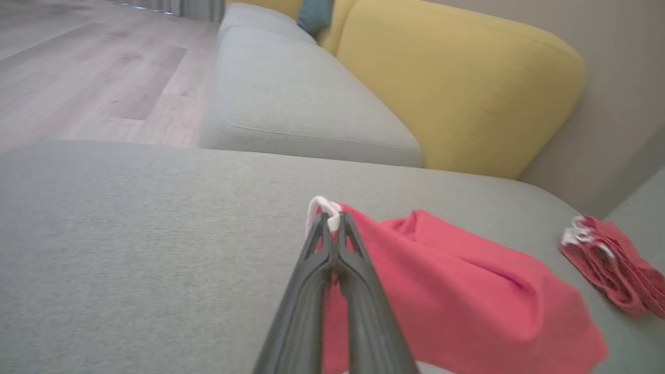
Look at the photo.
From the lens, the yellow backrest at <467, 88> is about 63.0 centimetres away.
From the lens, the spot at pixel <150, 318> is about 17.4 centimetres away.
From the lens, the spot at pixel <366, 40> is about 112.0 centimetres away.
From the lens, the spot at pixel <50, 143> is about 29.9 centimetres away.
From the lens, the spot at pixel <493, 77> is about 57.7 centimetres away.
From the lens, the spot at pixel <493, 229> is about 37.6 centimetres away.
